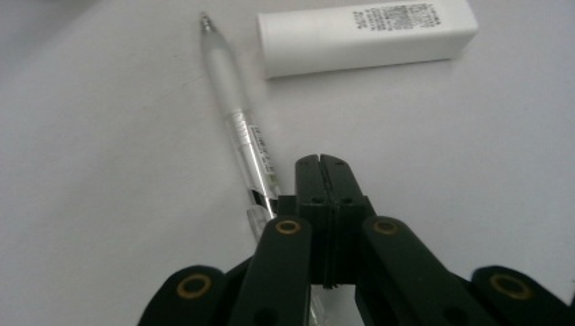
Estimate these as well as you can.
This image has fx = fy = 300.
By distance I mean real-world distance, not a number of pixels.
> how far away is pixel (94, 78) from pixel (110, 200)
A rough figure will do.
roughly 0.06 meters
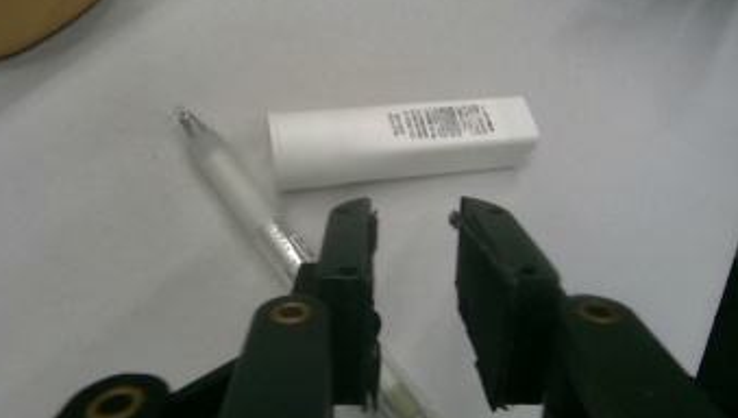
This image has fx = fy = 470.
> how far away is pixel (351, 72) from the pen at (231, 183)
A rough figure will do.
roughly 0.07 meters
